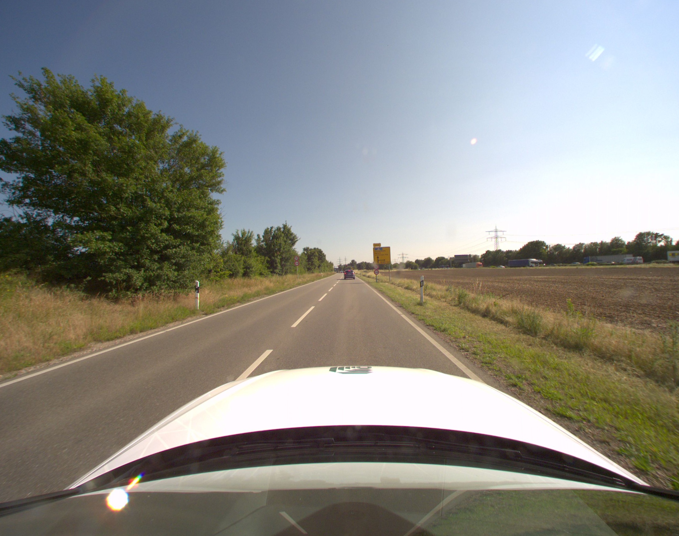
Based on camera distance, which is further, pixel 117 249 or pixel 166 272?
pixel 166 272

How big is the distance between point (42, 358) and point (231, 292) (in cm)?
1036

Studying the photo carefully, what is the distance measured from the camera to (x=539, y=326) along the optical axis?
19.3 feet

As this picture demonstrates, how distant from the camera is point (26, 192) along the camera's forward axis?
9.83 meters

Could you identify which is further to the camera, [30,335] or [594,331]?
[30,335]

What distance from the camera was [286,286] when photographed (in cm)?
2553

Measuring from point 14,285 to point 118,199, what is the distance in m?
4.28

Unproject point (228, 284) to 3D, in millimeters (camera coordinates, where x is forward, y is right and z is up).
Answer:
(18001, -7567, -1108)

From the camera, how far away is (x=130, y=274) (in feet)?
34.0

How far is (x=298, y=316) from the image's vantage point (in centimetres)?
872

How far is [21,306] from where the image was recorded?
6.35 metres

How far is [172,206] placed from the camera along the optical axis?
11.4 m

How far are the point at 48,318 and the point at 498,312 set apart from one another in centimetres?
1172

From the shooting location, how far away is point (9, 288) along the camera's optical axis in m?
7.18

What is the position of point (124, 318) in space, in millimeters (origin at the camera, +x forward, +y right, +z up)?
(7445, -6006, -1400)

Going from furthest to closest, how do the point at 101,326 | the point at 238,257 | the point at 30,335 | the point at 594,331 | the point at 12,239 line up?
the point at 238,257 → the point at 12,239 → the point at 101,326 → the point at 30,335 → the point at 594,331

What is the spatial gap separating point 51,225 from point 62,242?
2.36 m

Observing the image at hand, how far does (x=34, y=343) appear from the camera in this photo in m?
5.47

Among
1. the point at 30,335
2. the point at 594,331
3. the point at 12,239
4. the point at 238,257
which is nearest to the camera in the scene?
the point at 594,331

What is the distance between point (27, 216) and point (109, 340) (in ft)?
25.5

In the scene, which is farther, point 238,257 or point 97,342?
point 238,257

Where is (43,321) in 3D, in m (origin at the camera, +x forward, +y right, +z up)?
(6.27, -6.91, -1.23)

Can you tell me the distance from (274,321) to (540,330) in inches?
271
